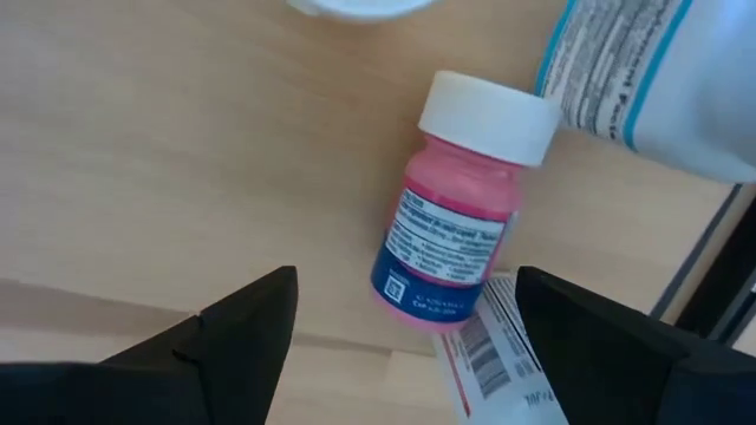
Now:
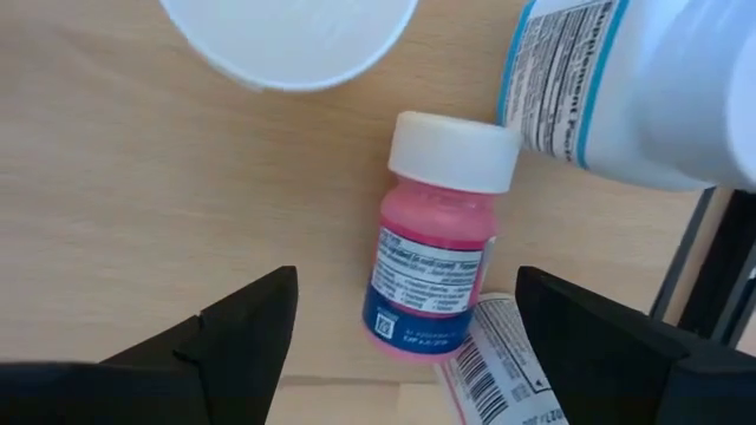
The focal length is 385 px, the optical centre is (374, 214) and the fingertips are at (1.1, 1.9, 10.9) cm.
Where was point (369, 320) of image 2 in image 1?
[379, 282]
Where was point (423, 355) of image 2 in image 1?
[430, 323]
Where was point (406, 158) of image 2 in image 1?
[440, 118]
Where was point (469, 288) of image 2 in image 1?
[485, 260]
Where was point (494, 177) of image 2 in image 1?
[528, 148]
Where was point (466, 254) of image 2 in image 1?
[488, 224]
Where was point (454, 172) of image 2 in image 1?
[487, 138]
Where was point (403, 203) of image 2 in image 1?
[430, 165]
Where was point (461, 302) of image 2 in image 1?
[475, 273]
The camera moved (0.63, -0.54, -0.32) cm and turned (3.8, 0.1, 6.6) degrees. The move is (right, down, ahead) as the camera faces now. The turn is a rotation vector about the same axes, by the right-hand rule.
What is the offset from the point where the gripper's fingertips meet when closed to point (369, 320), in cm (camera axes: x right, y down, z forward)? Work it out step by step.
Same point in image 1: (379, 282)
Lens distortion: small
Without the rotation = (379, 282) rotated by (-3.8, -0.1, -6.6) degrees = (388, 308)
Shift in x = 388 - 369 = 19 px
Pixels from centre = 388 - 374 = 14 px
Depth = (focal length · move right - pixels from centre · move ahead) / shift = (385 · 0.63 - 14 · (-0.32)) / 19 = (242.55 - (-4.48)) / 19 = 247.03 / 19 = 13.0 cm
Right of the camera = (x - centre x) · depth / focal length = (369 - 374) · 13.0 / 385 = -0.2 cm
Down from the camera = (y - centre y) · depth / focal length = (320 - 214) · 13.0 / 385 = 3.6 cm
From the fingertips = (right, down, depth) - fingertips = (-0.2, 3.6, 13.0) - (1.1, 1.9, 10.9) = (-1.3, 1.7, 2.1) cm
If I closed now, would that point be between the fingertips? no
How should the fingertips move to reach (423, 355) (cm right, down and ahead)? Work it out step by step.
Same point in image 1: (430, 323)
Lens distortion: small
Without the rotation = (430, 323) rotated by (-3.8, -0.1, -6.6) degrees = (444, 344)
Shift in x = 444 - 423 = 21 px
Pixels from centre = 444 - 374 = 70 px
Depth = (focal length · move right - pixels from centre · move ahead) / shift = (385 · 0.63 - 70 · (-0.32)) / 21 = (242.55 - (-22.4)) / 21 = 264.95 / 21 = 12.6 cm
Right of the camera = (x - centre x) · depth / focal length = (423 - 374) · 12.6 / 385 = 1.6 cm
Down from the camera = (y - centre y) · depth / focal length = (355 - 214) · 12.6 / 385 = 4.6 cm
From the fingertips = (right, down, depth) - fingertips = (1.6, 4.6, 12.6) - (1.1, 1.9, 10.9) = (0.5, 2.7, 1.7) cm
If I closed now, would that point be between the fingertips? no
